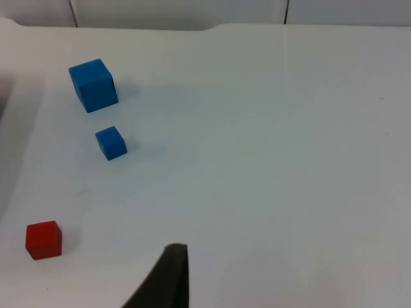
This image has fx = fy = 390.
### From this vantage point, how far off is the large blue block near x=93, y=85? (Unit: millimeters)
549 mm

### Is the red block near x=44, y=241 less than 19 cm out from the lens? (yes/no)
No

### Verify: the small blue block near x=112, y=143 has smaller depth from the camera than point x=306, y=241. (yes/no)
No

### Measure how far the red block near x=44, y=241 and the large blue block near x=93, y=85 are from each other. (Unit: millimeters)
235 mm

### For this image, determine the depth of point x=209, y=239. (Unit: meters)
0.44 m

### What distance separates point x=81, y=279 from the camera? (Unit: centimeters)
41 cm

